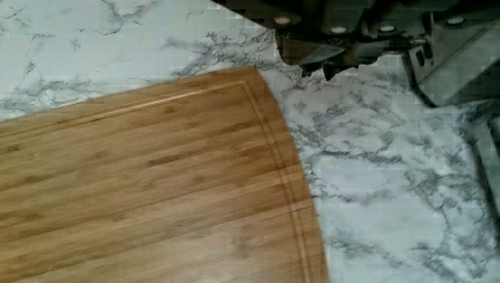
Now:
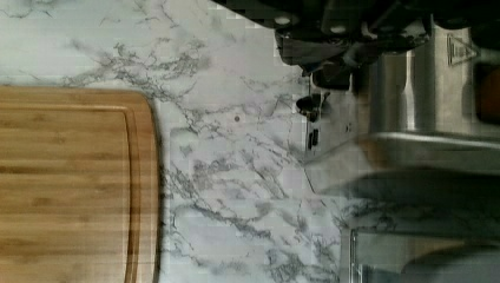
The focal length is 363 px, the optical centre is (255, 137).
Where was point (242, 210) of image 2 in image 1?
[368, 144]
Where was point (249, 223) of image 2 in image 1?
[379, 153]
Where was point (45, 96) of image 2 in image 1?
[167, 90]
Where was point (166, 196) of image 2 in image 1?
[297, 150]
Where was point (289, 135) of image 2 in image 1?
[387, 67]
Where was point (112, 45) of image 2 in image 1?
[204, 34]
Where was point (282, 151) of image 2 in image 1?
[386, 83]
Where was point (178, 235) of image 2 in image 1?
[320, 180]
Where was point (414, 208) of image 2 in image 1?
out of view
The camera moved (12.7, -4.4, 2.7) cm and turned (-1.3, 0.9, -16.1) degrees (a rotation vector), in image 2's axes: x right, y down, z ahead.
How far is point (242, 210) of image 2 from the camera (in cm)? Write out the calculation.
In image 1: (368, 144)
Lens distortion: small
Corrected for the turn = (368, 144) rotated by (1.3, -0.9, 16.1) degrees = (357, 166)
Disparity in x = 357 - 242 = 115 px
Pixels from centre = 357 - 255 = 102 px
Depth = (focal length * move right - pixels from centre * move ahead) / disparity = (363 * 12.7 - 102 * 2.7) / 115 = (4610.1 - 275.4) / 115 = 4334.7 / 115 = 37.7 cm
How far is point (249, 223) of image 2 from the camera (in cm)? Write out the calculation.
In image 1: (379, 153)
Lens distortion: small
Corrected for the turn = (379, 153) rotated by (1.3, -0.9, 16.1) degrees = (364, 178)
Disparity in x = 364 - 249 = 115 px
Pixels from centre = 364 - 255 = 109 px
Depth = (focal length * move right - pixels from centre * move ahead) / disparity = (363 * 12.7 - 109 * 2.7) / 115 = (4610.1 - 294.3) / 115 = 4315.8 / 115 = 37.5 cm
